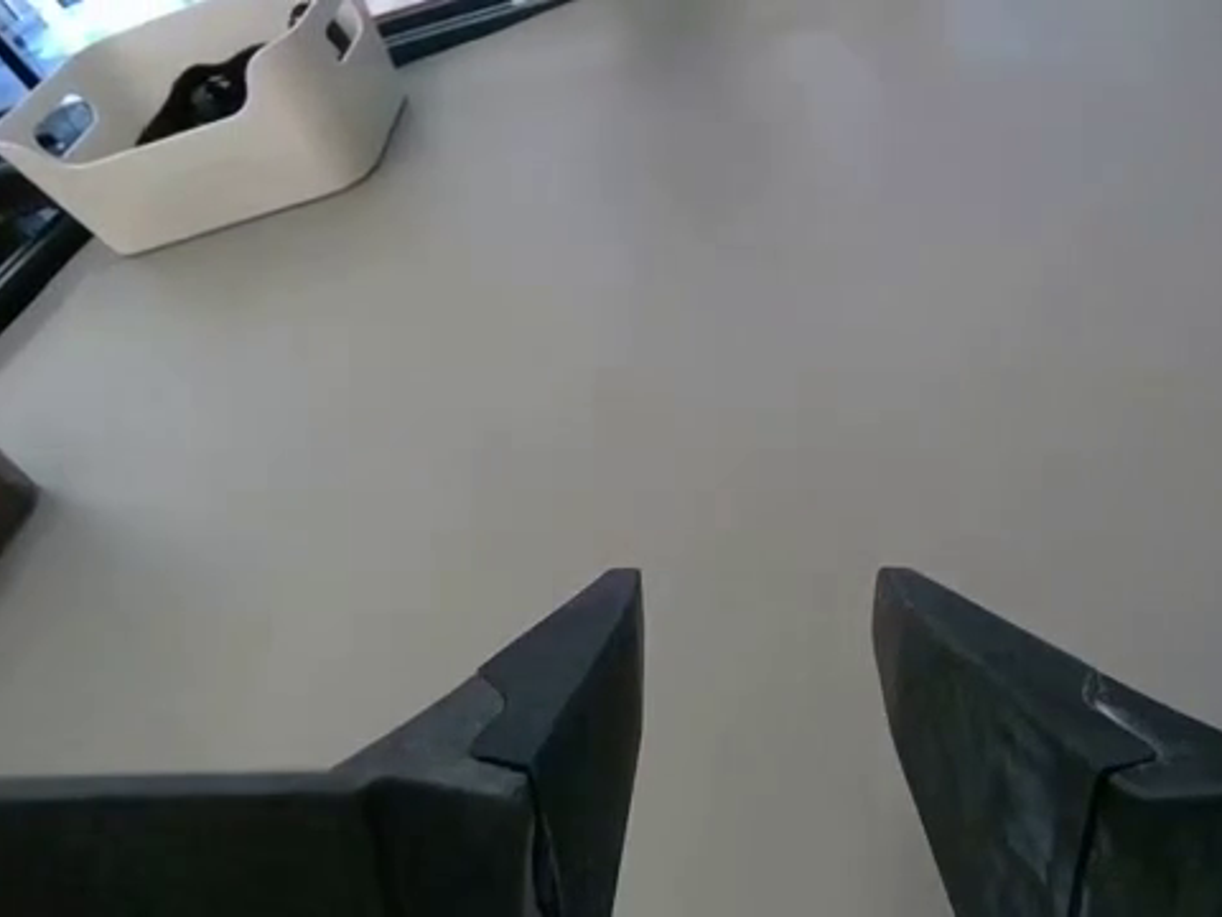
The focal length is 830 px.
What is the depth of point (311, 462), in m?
0.311
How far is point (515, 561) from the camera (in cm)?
25.1
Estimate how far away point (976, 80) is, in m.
0.346
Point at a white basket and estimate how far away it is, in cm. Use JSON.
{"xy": [156, 192], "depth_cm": 44.8}
